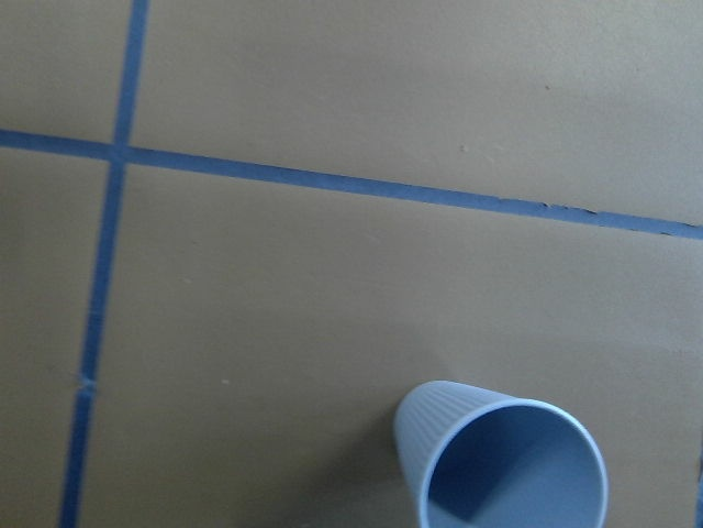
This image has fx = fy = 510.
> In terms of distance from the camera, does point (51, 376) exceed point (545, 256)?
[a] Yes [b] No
b
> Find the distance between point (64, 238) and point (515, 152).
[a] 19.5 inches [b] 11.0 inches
b
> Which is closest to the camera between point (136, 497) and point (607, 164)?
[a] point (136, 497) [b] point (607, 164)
a
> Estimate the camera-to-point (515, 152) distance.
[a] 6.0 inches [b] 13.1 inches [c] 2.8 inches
b
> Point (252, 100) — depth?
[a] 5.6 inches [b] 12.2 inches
b
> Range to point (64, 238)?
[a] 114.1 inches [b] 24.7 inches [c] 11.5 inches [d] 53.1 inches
c
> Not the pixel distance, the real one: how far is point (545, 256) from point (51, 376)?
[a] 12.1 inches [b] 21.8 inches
a
